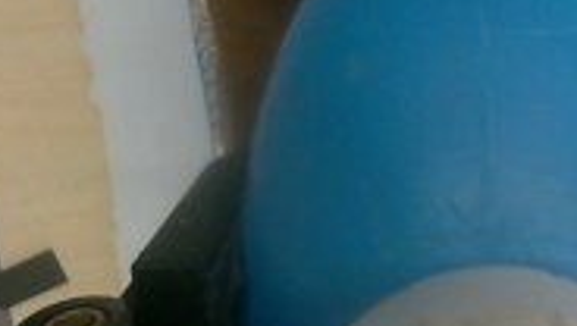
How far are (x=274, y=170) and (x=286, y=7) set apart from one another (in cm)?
13.7

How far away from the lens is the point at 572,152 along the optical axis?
69 mm

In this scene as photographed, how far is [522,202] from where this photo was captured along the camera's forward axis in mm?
67

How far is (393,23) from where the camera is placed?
0.258 feet

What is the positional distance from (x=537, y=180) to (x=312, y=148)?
25mm

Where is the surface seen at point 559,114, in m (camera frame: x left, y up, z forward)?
(-0.029, 0.005, 0.070)

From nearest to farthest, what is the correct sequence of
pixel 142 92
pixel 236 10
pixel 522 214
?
1. pixel 522 214
2. pixel 236 10
3. pixel 142 92

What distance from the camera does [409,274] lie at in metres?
0.068

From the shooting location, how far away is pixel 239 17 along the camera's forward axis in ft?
0.578

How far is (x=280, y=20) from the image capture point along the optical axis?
8.08 inches

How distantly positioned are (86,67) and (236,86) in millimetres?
216

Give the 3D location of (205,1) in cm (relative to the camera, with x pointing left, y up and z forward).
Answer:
(1.8, 3.7, 16.0)

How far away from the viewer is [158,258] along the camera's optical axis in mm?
77

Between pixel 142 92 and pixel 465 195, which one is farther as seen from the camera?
pixel 142 92

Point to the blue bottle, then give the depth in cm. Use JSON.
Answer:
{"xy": [487, 161], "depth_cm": 6.9}

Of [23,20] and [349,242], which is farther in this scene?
[23,20]

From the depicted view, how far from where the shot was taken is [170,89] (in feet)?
1.139
